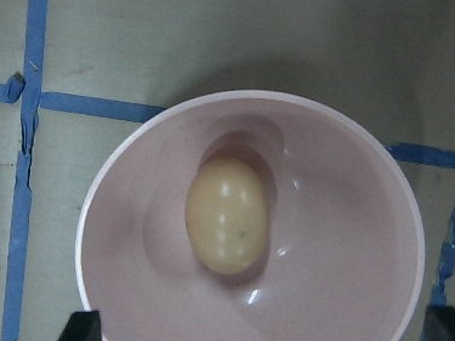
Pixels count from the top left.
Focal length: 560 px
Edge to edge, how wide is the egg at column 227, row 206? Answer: ~41 millimeters
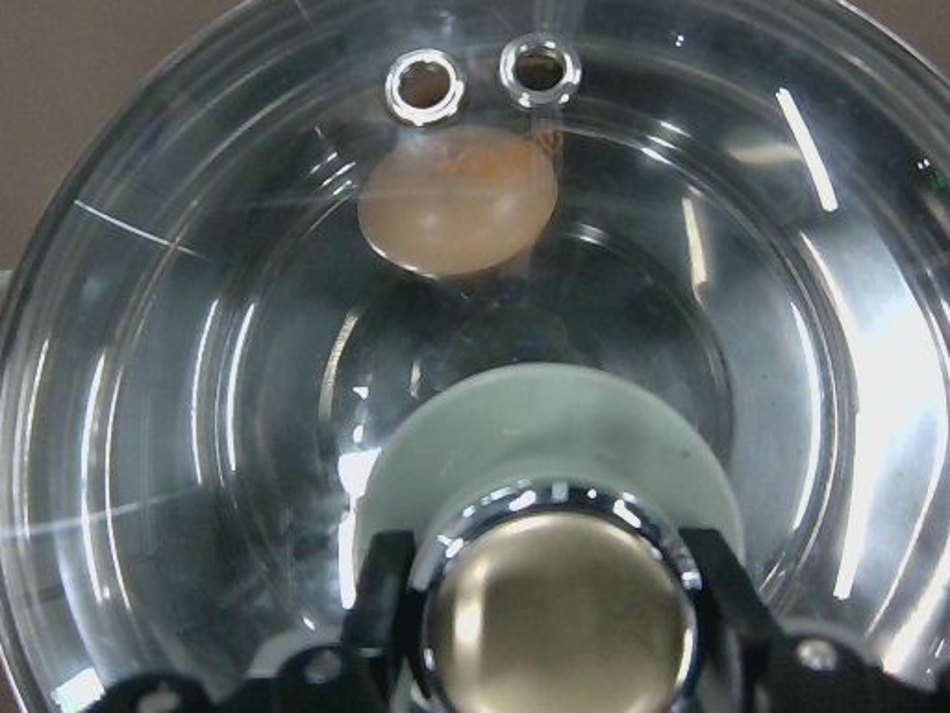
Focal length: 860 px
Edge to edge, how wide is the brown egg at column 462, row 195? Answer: ~59 millimeters
